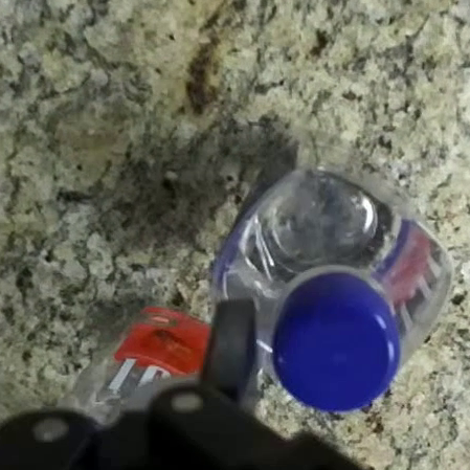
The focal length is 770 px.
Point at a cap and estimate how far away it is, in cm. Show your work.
Location: (336, 330)
Edge pixels: (336, 271), (336, 411)
Size in pixels = 411 - 271 = 140 px
Real size ~ 3.3 cm
Distance from the camera = focal length * real size / size in pixels = 770 * 3.3 / 140 = 18.1 cm
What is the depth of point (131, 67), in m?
0.333
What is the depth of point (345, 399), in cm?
17.8
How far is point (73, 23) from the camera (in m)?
0.329
